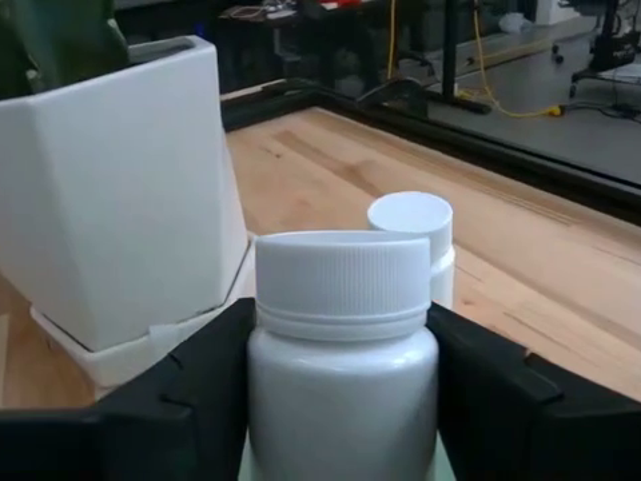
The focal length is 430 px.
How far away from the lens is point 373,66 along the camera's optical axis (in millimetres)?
2551

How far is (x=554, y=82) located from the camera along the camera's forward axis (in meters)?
3.193

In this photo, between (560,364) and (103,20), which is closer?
(103,20)

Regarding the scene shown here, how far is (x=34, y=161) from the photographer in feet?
0.463

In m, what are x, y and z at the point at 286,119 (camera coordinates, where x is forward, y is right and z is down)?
(0.540, -0.043, -0.151)

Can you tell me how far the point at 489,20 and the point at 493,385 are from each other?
4650 millimetres

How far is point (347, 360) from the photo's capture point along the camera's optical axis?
7.7 centimetres

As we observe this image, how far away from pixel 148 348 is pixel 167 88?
0.396 feet

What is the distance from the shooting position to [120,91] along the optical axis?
0.147 metres

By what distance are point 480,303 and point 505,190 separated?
129mm

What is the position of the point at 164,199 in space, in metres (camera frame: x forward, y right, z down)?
(0.175, -0.064, -0.017)

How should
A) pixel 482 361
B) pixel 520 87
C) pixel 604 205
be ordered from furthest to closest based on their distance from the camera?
pixel 520 87, pixel 604 205, pixel 482 361

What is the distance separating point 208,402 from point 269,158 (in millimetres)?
388

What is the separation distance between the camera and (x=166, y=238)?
0.184 metres

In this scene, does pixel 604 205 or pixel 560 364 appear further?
pixel 604 205

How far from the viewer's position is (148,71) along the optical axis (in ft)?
0.501

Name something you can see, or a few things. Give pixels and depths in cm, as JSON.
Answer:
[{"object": "white pill bottle", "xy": [341, 354], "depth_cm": 7.8}, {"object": "ribbed cap", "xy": [335, 321], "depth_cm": 7.8}]

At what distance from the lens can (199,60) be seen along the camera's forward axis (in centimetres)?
17.1
